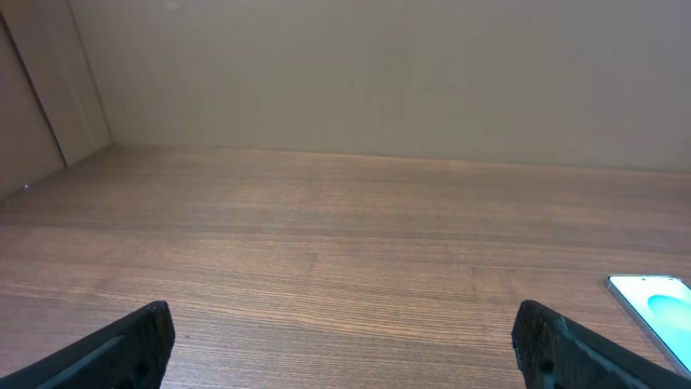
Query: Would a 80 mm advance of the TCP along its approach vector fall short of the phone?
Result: Yes.
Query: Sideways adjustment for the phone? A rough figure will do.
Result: Right by 289 mm.
